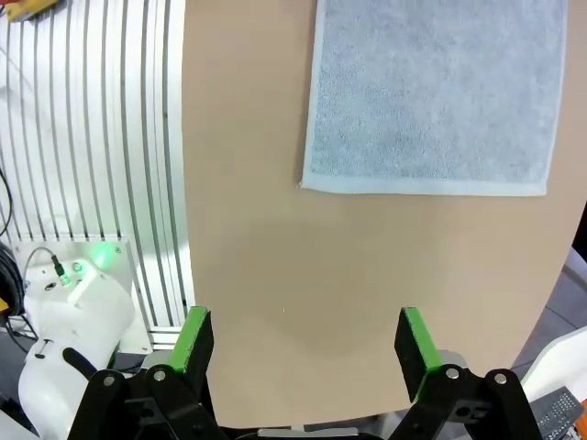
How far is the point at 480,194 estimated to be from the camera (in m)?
0.356

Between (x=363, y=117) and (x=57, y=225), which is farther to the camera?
(x=57, y=225)

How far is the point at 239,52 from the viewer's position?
0.260 meters

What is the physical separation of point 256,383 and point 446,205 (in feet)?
1.149

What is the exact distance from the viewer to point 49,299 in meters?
0.398

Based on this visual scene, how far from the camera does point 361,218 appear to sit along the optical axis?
0.348 metres

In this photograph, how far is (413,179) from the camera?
335 millimetres

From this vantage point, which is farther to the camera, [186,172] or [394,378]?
[394,378]

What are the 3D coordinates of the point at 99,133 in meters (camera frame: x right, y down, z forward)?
(-0.270, -0.129, 0.393)

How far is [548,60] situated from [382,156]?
10.56 inches

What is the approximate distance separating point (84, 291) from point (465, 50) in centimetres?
58.1

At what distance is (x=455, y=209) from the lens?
0.360m

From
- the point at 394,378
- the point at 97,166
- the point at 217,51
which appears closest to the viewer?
the point at 217,51

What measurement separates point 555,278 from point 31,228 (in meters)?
0.910

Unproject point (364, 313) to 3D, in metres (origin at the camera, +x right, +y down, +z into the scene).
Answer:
(0.089, 0.111, 0.408)

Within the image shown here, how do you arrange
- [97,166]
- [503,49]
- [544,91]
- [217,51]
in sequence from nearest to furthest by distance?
[217,51]
[503,49]
[544,91]
[97,166]

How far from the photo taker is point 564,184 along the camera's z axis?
37.2 cm

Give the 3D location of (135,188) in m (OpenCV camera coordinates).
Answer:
(-0.228, -0.055, 0.435)

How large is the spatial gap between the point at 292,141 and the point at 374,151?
0.272 feet

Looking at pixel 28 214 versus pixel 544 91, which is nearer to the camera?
pixel 544 91

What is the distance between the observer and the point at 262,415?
1.575 feet

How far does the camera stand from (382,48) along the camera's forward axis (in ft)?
0.894

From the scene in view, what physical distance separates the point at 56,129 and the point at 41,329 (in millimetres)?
292
